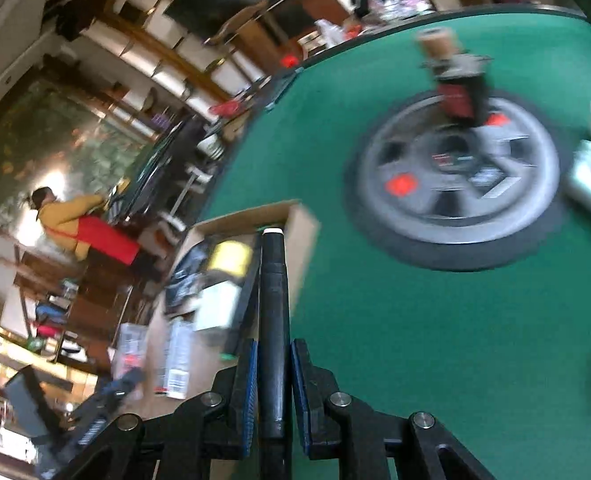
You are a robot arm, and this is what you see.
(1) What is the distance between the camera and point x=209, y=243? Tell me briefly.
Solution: Relative to the camera, point x=209, y=243 sits at a depth of 33.1 centimetres.
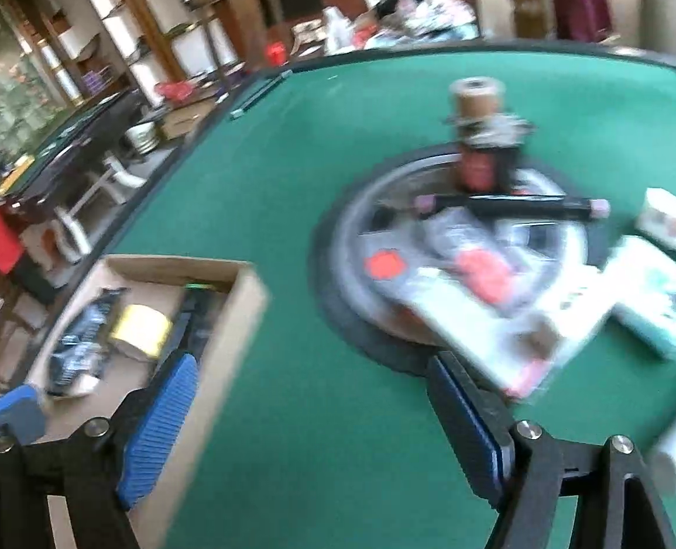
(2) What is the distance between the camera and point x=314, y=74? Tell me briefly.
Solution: Relative to the camera, point x=314, y=74 sits at a depth of 57.4 centimetres.
